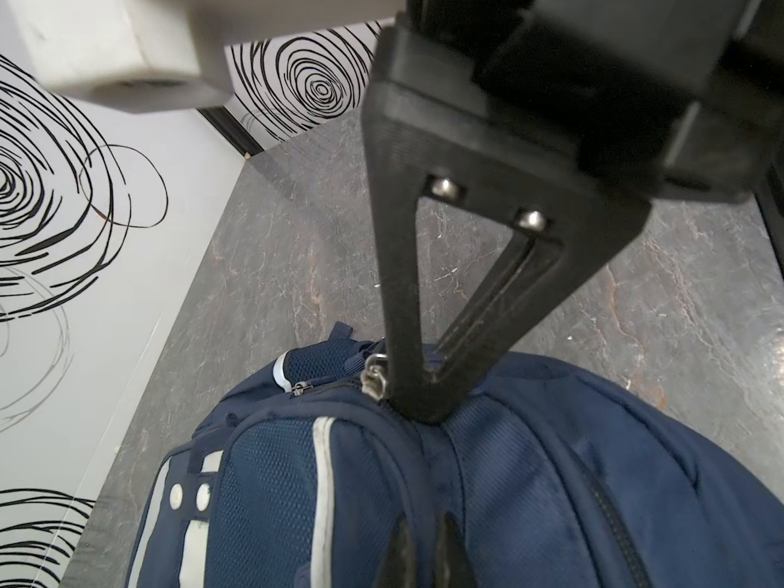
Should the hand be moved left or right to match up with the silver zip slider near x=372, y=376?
Left.
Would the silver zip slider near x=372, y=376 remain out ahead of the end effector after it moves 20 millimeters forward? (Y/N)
Y.
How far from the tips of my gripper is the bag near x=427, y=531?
11 millimeters.
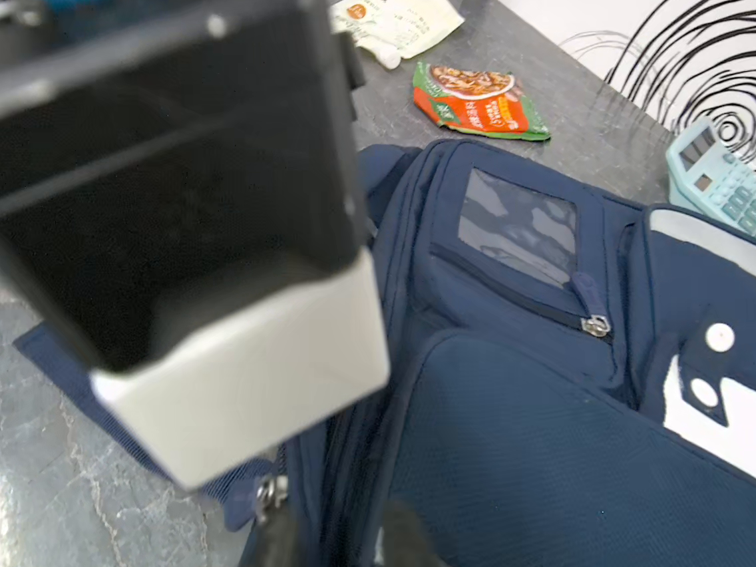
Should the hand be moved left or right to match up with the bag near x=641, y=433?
Right.
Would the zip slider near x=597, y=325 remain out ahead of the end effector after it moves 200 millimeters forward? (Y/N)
N.
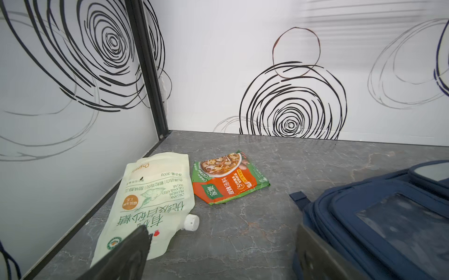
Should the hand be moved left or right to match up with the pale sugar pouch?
Left.
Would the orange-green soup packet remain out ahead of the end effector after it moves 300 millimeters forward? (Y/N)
N.
